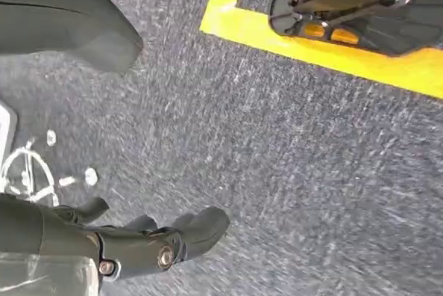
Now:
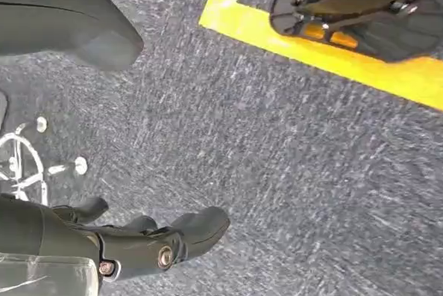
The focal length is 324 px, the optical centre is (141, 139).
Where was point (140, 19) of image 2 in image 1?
[142, 28]
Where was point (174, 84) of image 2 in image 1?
[178, 90]
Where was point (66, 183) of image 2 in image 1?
[76, 195]
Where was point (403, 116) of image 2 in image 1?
[411, 110]
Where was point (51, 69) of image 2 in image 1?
[59, 83]
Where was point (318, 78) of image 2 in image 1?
[321, 77]
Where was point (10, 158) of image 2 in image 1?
[22, 173]
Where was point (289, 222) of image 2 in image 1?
[302, 223]
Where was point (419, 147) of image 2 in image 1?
[430, 140]
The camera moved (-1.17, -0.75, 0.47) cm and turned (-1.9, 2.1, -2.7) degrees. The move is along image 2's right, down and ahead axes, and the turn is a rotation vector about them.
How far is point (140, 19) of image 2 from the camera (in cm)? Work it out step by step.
In image 1: (142, 28)
Lens distortion: small
Without the rotation = (142, 28) rotated by (1.9, -2.1, 2.7) degrees = (136, 16)
Disparity in x = 136 - 140 = -4 px, too small to triangulate
Estimated depth ≈ 78.7 cm
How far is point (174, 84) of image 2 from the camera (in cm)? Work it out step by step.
In image 1: (178, 90)
Lens distortion: small
Without the rotation = (178, 90) rotated by (1.9, -2.1, 2.7) degrees = (169, 81)
Disparity in x = 169 - 174 = -5 px, too small to triangulate
Estimated depth ≈ 74.1 cm
